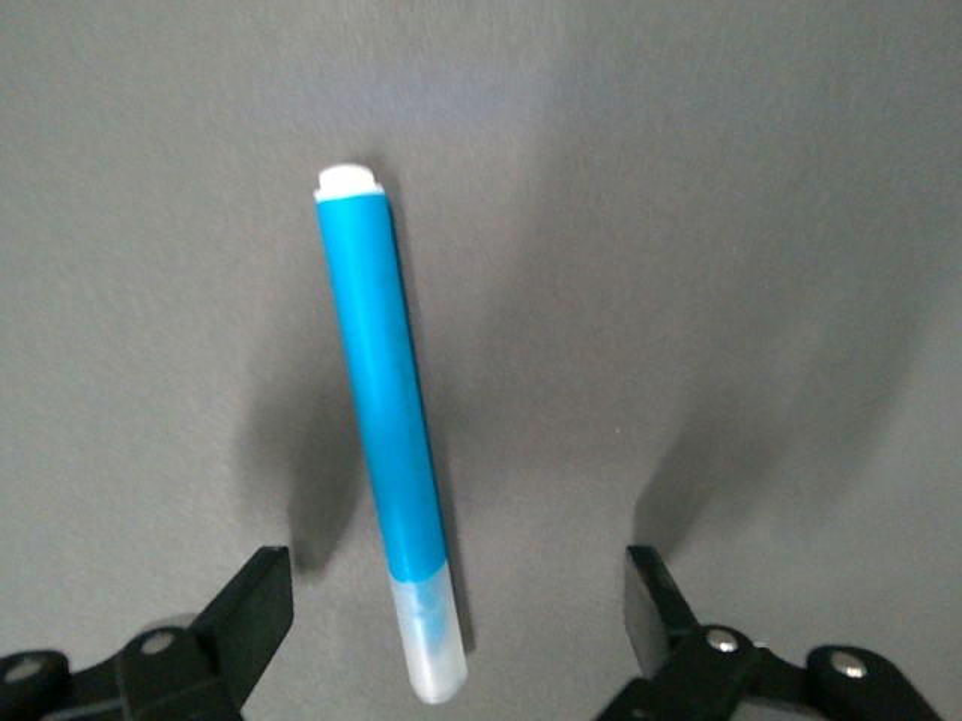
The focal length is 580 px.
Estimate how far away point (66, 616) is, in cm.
15.6
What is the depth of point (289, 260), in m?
0.14
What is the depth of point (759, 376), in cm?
14.4
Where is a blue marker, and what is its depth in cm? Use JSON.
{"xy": [382, 436], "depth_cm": 13.2}
